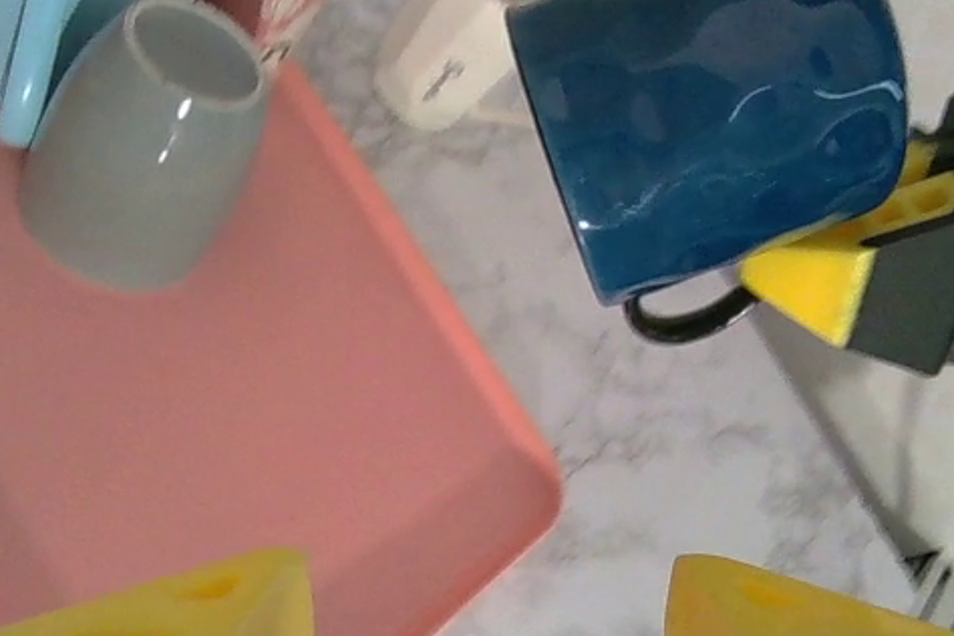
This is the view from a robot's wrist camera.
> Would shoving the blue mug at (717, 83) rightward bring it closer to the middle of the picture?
no
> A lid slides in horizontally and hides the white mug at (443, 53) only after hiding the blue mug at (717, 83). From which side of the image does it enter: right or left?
right
